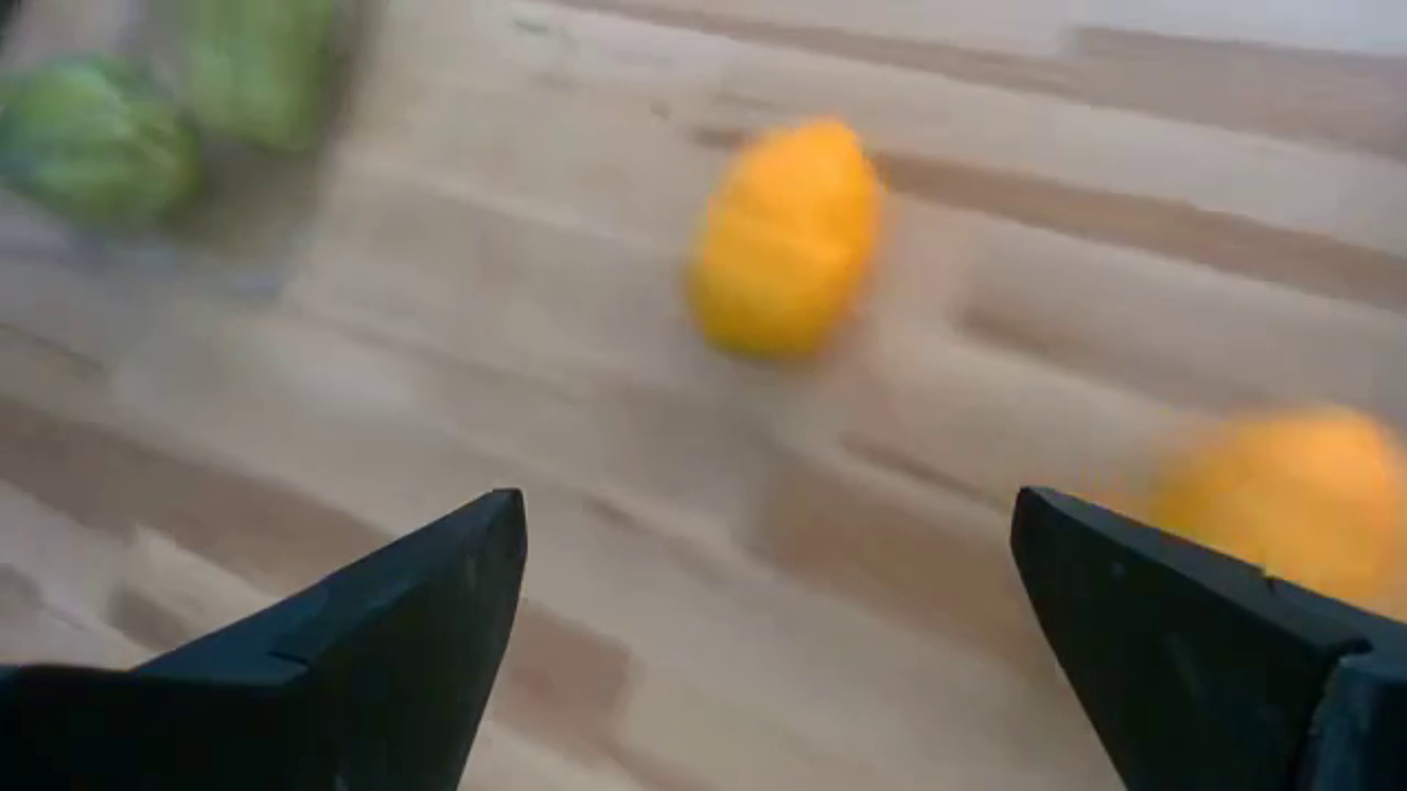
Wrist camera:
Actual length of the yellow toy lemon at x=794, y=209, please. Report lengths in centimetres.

8.0 centimetres

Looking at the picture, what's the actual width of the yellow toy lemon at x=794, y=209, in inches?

2.0 inches

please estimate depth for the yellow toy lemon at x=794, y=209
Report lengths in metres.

0.217 metres

